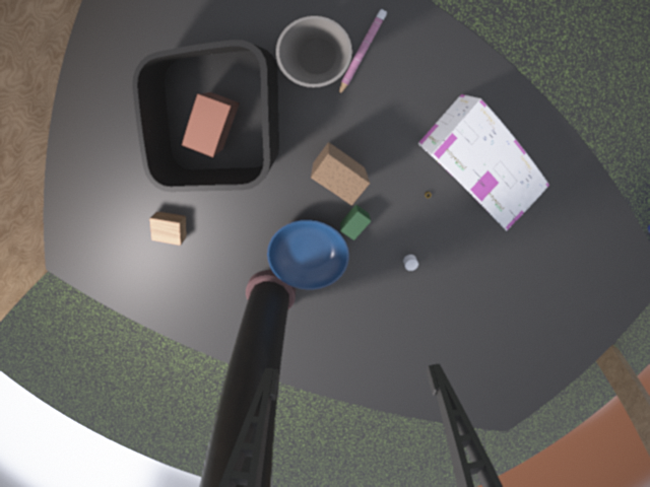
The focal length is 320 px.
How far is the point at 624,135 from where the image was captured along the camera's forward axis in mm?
1057

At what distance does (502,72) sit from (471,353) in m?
0.599

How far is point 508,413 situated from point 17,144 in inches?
57.10

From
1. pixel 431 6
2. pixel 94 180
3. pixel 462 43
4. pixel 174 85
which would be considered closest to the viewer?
pixel 431 6

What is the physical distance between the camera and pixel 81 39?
1.094ft

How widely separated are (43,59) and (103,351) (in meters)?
2.290

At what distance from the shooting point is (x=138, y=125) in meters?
0.343

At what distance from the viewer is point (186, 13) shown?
33.6cm

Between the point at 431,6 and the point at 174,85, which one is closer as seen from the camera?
the point at 431,6

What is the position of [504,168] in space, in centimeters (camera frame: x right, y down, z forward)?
(24.6, -10.3, 38.1)

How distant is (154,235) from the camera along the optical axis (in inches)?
19.13

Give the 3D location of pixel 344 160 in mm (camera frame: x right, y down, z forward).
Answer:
(26, -108, 404)

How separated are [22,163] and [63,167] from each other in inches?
3.43

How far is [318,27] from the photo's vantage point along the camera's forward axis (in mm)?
304

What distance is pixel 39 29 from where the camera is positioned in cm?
25.3

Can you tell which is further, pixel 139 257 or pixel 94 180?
pixel 139 257

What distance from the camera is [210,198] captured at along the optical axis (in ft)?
1.581
